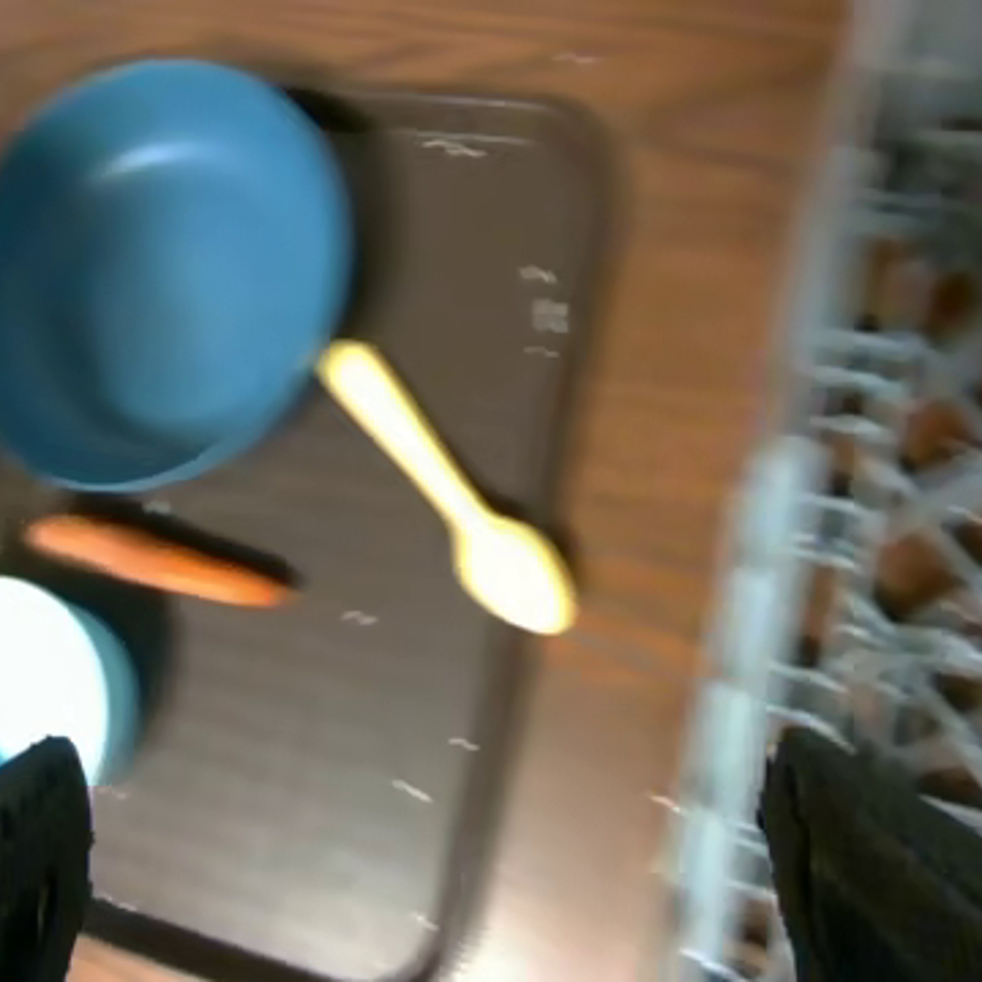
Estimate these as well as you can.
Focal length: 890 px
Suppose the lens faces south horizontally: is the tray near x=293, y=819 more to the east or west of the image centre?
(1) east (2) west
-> 1
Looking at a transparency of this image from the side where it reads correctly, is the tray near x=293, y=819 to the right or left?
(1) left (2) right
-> 1
